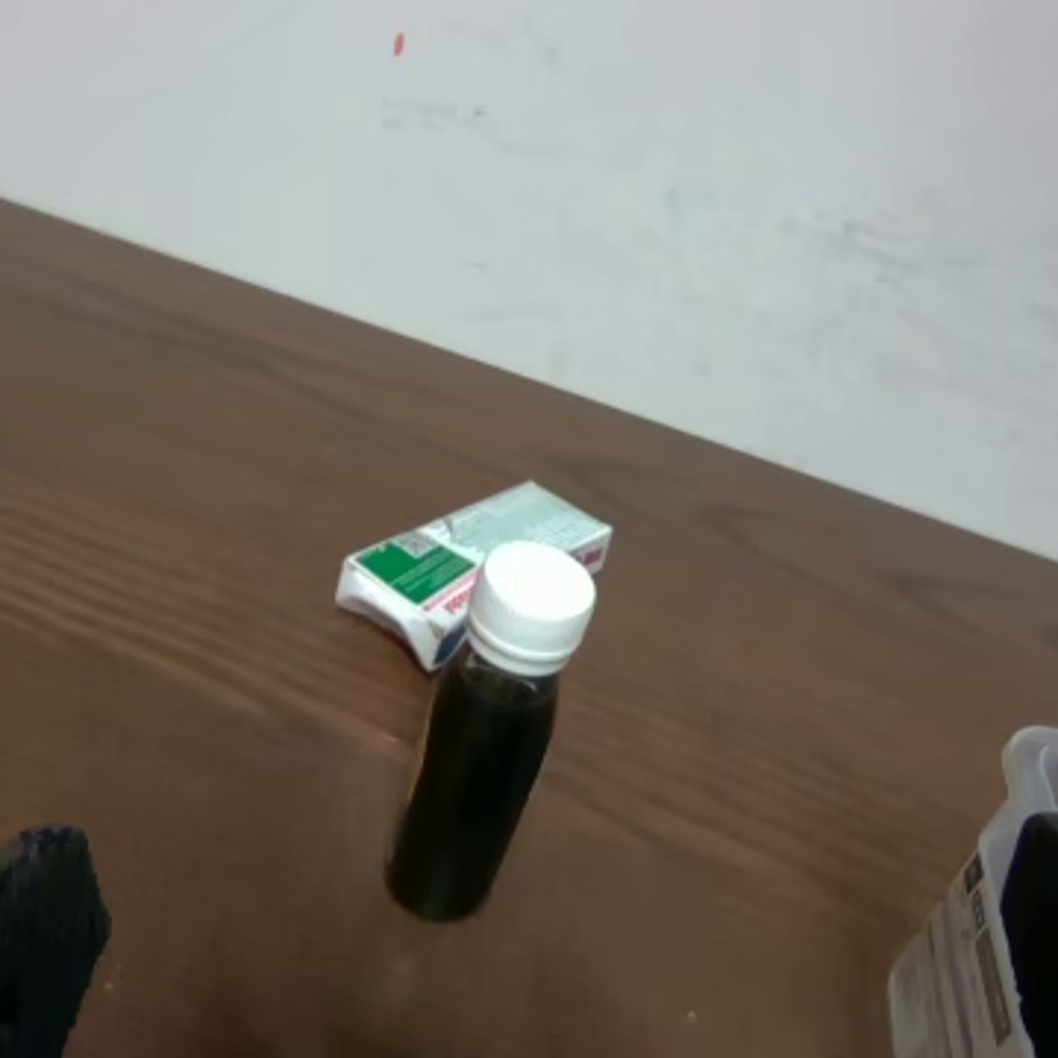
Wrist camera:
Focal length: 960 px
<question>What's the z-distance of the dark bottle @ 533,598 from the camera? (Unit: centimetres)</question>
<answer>23.0 centimetres</answer>
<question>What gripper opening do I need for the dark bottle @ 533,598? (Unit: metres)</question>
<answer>0.031 metres</answer>
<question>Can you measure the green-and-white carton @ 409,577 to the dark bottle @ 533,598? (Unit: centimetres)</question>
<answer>13.7 centimetres</answer>
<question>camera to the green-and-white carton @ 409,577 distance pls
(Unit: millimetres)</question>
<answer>359 millimetres</answer>
